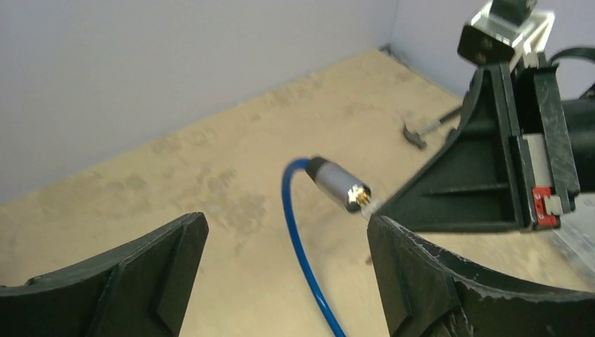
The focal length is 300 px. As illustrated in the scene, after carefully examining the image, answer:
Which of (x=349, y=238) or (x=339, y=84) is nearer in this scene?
(x=349, y=238)

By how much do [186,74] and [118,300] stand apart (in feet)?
1.96

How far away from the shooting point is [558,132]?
6.09 inches

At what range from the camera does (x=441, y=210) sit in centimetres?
18.4

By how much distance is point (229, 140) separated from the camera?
625 mm

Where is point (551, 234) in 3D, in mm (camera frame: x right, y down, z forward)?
(377, 95, 450)

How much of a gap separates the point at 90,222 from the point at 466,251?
61.8cm

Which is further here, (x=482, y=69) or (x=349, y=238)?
(x=349, y=238)

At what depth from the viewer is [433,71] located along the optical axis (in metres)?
0.76

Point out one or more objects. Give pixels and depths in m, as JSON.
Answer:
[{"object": "cylinder", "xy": [340, 186], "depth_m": 0.220}]

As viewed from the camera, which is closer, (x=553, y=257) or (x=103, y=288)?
(x=103, y=288)

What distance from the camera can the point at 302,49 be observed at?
711 mm

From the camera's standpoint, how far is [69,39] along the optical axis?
46.3 cm

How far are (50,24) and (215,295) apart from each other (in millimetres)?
466

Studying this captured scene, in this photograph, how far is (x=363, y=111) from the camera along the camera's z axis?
0.66 meters

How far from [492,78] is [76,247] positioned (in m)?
0.60

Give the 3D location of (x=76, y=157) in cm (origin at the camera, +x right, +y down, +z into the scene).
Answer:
(-44.2, -2.6, 58.2)

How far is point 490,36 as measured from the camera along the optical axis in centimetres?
20.6
